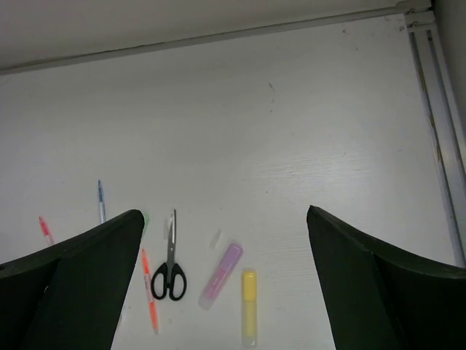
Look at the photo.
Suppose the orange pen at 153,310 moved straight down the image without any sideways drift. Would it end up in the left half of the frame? yes
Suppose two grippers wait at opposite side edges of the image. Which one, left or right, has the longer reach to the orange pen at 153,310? right
